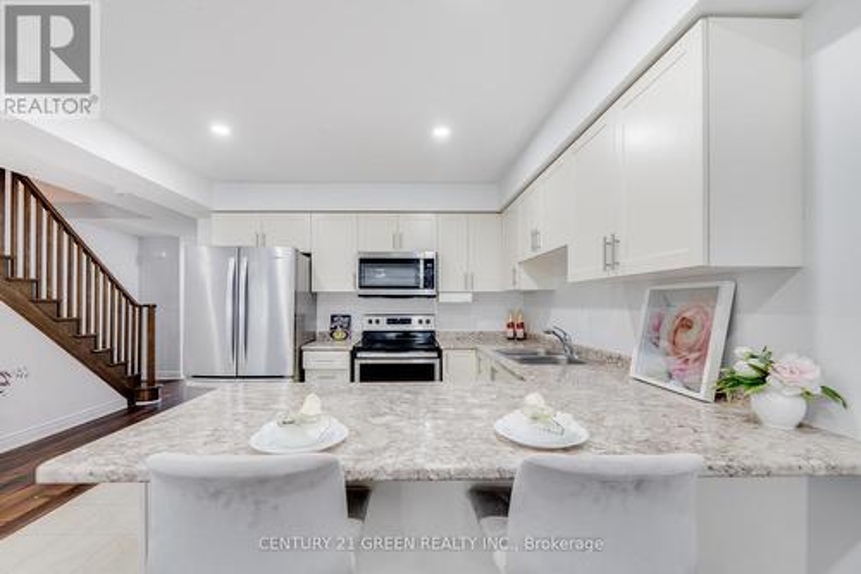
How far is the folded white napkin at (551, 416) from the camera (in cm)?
114.5
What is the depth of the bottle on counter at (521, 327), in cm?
402.0
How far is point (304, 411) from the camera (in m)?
1.128
